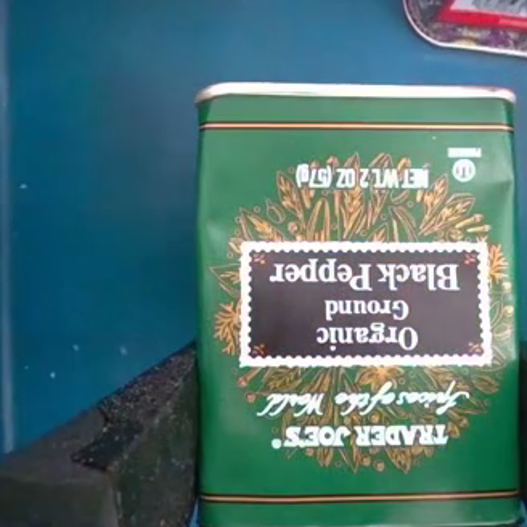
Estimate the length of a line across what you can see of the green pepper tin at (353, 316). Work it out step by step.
Real span: about 5.3 cm
Edge pixels: (200, 316), (514, 316)
Apparent span = 514 - 200 = 314 px
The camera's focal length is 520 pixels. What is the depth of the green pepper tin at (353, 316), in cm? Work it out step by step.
Distance = focal length * real span / apparent span = 520 * 5.3 / 314 = 8.8 cm
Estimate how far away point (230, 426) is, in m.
0.084
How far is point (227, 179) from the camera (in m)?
0.088
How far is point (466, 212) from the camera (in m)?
0.088
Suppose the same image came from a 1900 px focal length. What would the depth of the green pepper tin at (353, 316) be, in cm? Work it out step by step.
Distance = focal length * real span / apparent span = 1900 * 5.3 / 314 = 32.1 cm
